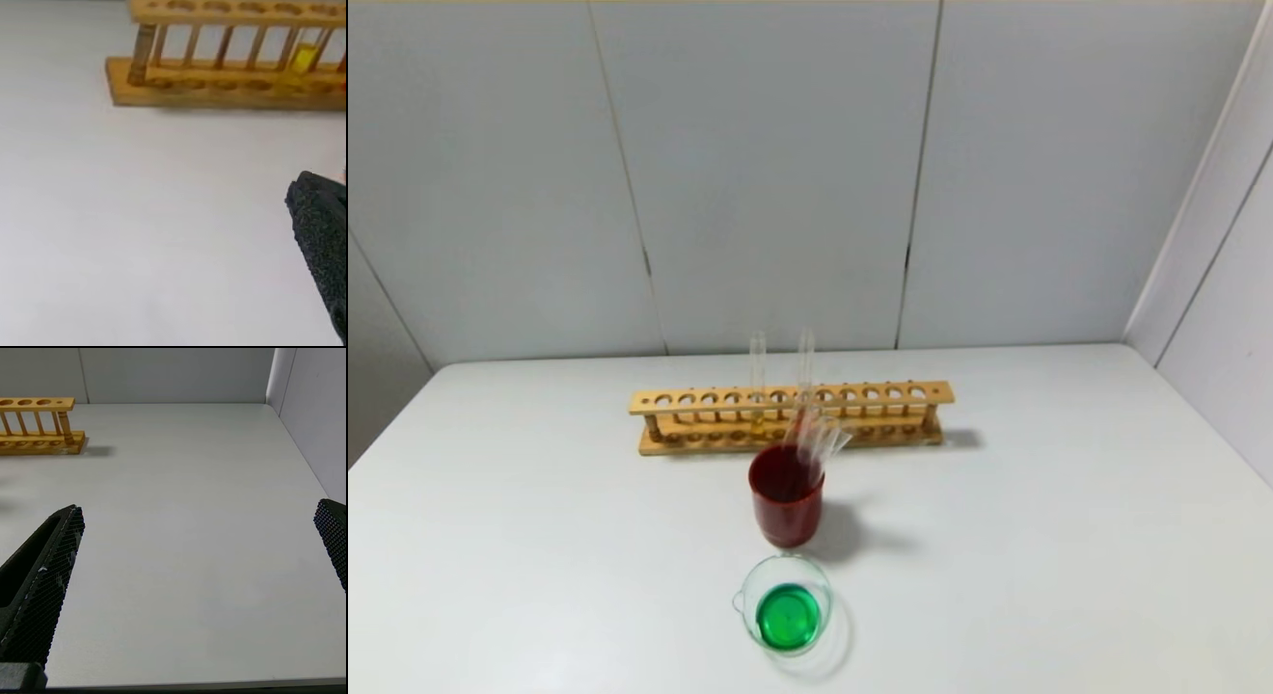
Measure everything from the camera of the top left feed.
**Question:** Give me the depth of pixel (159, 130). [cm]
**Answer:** ~51.2 cm.

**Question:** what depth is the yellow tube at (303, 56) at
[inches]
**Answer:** ~23.0 in.

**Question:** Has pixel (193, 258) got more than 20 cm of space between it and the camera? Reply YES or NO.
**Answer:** YES.

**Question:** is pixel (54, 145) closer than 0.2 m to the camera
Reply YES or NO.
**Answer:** NO.

